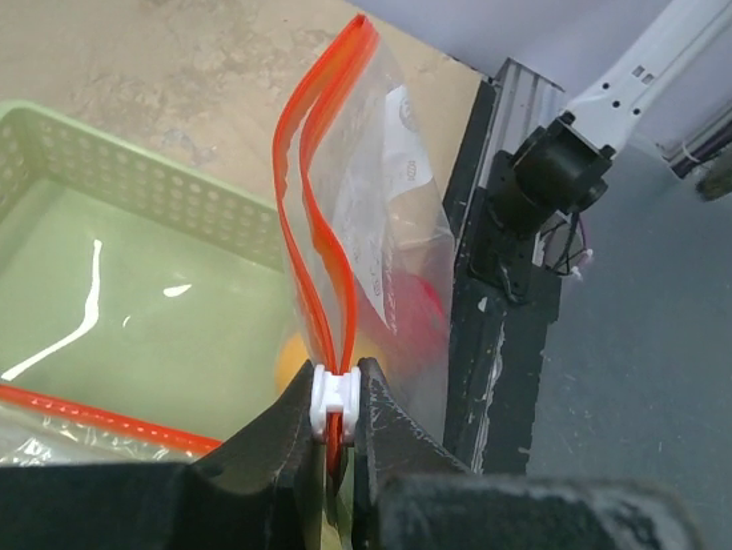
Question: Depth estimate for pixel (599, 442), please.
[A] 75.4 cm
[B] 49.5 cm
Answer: [B]

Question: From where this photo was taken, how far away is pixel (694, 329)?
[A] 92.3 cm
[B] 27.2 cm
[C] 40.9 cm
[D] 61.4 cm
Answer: [D]

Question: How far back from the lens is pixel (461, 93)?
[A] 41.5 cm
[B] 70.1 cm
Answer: [B]

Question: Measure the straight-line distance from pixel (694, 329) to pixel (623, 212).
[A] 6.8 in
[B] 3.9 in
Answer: [A]

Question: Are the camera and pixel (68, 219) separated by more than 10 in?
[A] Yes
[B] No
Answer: [A]

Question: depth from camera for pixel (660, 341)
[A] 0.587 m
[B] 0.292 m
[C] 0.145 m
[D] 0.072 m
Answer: [A]

